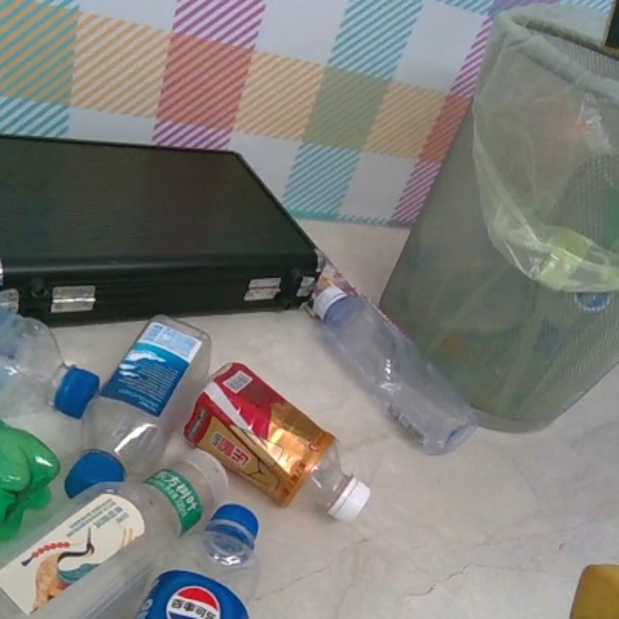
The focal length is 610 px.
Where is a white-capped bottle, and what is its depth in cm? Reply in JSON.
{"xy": [47, 593], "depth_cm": 27.4}
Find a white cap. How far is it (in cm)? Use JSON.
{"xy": [355, 494], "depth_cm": 40.1}
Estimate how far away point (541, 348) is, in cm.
48.4
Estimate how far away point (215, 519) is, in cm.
36.8
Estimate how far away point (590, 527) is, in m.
0.504
